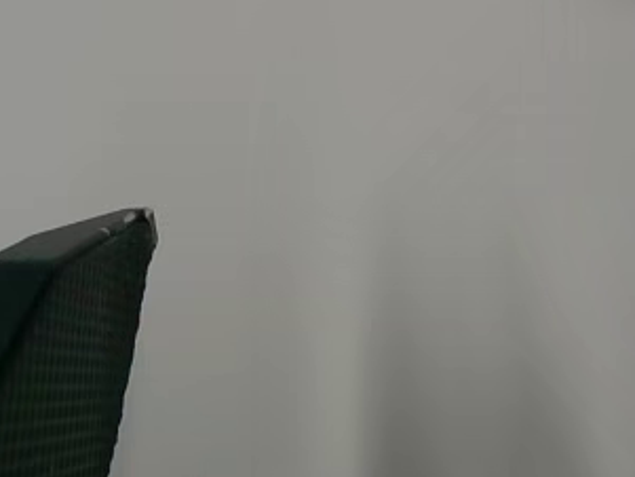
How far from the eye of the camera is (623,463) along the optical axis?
0.147 m

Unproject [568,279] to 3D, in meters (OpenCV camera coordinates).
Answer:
(0.050, 0.008, 0.166)

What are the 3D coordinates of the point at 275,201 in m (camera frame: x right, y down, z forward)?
(-0.010, -0.009, 0.193)

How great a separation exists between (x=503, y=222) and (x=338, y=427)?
54mm

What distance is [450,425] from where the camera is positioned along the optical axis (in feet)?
0.524

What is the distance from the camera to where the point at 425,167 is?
18.7 cm

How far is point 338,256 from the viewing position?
0.599 feet

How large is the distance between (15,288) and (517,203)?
125mm

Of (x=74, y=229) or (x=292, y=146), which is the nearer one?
(x=74, y=229)

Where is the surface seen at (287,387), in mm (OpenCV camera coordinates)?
(-6, 30, 171)

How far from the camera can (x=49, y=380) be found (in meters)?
0.073

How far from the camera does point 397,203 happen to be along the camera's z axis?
0.185m

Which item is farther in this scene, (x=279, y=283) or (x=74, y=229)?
(x=279, y=283)

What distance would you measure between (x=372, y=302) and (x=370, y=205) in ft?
0.076

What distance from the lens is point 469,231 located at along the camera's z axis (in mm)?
177

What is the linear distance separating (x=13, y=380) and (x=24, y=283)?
0.010 meters

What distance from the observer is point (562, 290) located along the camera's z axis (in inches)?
6.51

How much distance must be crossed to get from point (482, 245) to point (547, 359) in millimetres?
28

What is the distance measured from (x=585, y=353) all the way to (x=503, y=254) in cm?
2.7

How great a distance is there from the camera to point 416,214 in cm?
18.2
